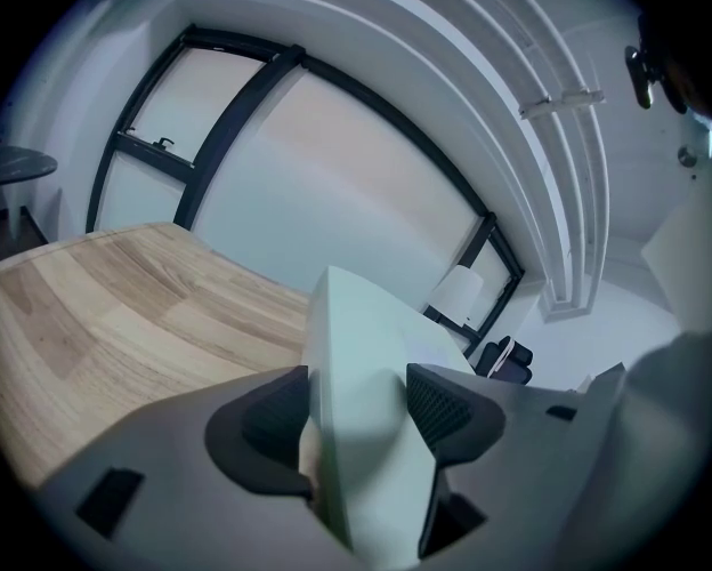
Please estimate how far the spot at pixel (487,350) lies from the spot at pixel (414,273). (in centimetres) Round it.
Just about 104 centimeters.
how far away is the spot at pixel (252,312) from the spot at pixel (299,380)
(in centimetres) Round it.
Somewhere around 32 centimeters.
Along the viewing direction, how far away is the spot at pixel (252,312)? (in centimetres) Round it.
About 34 centimeters from the camera.
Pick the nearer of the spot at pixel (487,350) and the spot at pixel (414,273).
The nearer one is the spot at pixel (414,273).
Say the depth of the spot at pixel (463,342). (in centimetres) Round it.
152 centimeters, roughly.
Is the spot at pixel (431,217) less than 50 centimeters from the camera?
nope
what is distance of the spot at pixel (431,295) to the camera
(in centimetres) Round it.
It's roughly 55 centimeters from the lens.
